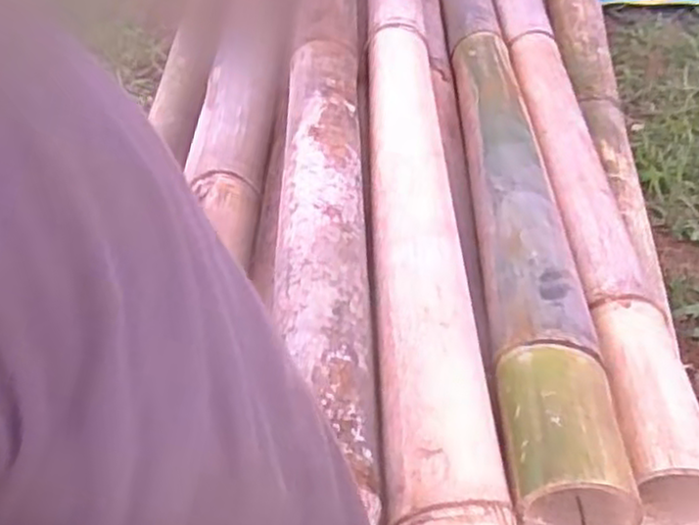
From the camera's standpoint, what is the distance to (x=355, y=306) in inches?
21.12

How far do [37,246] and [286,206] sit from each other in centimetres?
47.0

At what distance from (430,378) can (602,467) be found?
11.8 centimetres

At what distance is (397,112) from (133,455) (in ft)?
2.104

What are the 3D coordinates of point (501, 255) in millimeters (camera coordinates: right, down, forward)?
(129, -6, 613)

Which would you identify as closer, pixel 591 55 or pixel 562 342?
pixel 562 342

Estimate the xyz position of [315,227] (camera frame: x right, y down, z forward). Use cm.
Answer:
(-2.7, -2.8, 58.4)

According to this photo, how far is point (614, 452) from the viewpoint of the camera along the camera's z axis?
1.489 feet

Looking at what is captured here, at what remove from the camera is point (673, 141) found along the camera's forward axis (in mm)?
1109

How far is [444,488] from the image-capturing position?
1.385 feet

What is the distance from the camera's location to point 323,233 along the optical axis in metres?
0.578

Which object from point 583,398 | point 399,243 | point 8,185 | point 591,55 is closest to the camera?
point 8,185

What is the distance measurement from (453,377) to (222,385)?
0.297 meters

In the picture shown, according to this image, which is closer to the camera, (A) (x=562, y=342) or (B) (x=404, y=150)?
(A) (x=562, y=342)

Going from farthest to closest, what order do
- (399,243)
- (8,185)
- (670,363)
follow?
(399,243) > (670,363) > (8,185)

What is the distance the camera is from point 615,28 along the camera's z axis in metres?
1.438

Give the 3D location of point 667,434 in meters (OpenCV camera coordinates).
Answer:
(0.220, 0.119, 0.503)

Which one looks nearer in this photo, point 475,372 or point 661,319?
point 475,372

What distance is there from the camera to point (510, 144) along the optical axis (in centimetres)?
76.6

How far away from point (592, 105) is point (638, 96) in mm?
255

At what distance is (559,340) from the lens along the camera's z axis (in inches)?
20.26

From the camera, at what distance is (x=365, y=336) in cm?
52.9

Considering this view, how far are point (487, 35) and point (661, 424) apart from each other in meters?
0.661
